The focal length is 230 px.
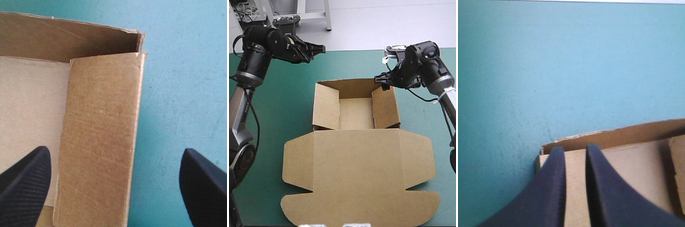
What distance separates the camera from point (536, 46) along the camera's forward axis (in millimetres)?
424

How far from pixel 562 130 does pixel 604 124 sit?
7.7cm

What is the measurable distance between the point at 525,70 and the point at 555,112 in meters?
0.09

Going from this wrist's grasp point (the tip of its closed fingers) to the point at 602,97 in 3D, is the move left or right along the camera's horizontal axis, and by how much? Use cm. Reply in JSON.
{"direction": "right", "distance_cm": 5.6}

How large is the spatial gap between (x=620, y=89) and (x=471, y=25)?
292 millimetres

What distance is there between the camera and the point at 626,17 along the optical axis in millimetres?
483

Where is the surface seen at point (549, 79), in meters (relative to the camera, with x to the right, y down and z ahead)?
(-0.040, -0.060, 0.414)

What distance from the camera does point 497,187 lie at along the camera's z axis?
354mm

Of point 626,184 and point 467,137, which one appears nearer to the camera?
point 626,184

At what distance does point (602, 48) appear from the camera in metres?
0.45

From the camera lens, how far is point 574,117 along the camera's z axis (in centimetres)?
40.7

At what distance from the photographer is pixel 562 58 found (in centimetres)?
42.9

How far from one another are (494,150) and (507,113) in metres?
0.06

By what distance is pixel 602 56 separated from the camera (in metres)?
0.45

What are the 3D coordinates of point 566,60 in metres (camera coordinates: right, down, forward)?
(-0.009, -0.098, 0.430)

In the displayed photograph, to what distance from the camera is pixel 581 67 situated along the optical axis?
1.416 ft

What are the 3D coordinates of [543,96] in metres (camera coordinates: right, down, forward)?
(-0.049, -0.030, 0.404)

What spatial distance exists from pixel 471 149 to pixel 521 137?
7.5cm

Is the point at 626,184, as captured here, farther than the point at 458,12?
No

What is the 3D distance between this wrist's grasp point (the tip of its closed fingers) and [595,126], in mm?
294

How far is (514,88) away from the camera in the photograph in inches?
15.61

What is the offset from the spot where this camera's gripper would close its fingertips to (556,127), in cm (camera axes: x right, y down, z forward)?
(-2.8, -0.2, 27.4)

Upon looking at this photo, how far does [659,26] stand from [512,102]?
0.35 meters

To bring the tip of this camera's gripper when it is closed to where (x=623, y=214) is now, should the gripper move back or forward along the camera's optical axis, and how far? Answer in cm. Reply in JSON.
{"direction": "back", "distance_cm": 5.7}
